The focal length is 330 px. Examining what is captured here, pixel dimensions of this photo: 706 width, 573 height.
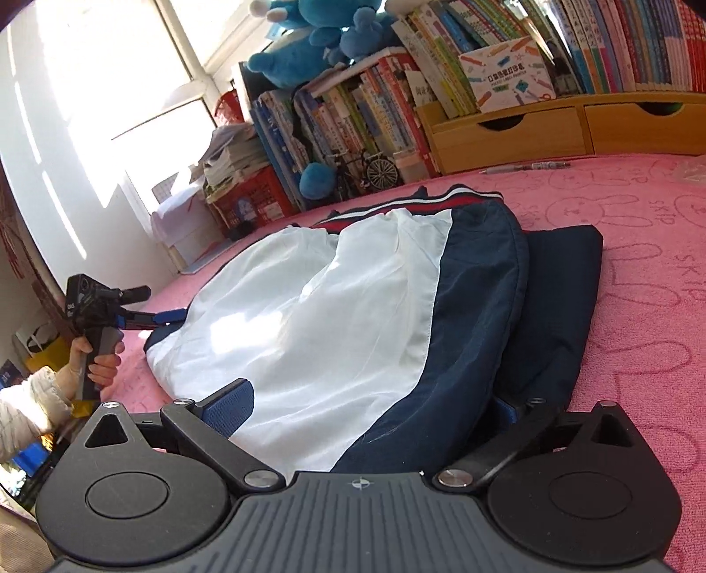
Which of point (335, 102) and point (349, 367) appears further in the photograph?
point (335, 102)

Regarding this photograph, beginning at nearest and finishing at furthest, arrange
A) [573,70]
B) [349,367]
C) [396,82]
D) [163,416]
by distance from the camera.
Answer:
1. [163,416]
2. [349,367]
3. [573,70]
4. [396,82]

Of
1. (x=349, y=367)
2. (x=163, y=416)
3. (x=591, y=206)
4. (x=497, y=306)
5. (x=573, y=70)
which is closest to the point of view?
(x=163, y=416)

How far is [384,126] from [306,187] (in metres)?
0.198

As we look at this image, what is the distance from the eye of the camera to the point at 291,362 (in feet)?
0.651

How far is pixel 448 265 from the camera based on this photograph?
193mm

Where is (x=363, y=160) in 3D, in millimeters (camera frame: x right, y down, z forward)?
(5, -275, 591)

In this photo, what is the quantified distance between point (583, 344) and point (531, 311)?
3.3cm

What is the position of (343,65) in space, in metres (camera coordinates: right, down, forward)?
(-0.032, -0.437, 0.488)

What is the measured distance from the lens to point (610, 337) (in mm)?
139

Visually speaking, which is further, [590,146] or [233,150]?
[233,150]

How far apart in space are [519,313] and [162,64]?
127.1cm

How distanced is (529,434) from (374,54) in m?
0.577

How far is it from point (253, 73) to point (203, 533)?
0.790m

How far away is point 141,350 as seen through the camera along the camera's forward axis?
1.496ft

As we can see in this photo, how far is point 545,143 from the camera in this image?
14.32 inches

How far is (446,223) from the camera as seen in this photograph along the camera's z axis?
24.1cm

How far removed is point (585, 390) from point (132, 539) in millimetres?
170

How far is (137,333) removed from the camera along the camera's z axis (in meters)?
0.566

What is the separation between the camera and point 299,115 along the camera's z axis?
0.589m

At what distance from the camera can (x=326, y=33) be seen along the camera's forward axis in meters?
0.459

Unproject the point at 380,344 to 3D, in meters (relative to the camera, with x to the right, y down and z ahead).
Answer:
(0.011, 0.023, 0.184)

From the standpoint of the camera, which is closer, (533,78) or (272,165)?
(533,78)
